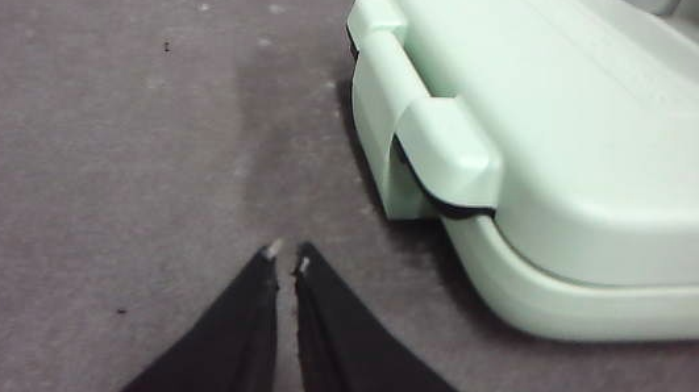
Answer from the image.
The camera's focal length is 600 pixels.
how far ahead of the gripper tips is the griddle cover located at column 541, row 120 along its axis 115 mm.
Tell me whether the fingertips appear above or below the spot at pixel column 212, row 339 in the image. Above.
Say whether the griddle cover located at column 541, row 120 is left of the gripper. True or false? False.
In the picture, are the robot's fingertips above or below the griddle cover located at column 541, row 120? Below.
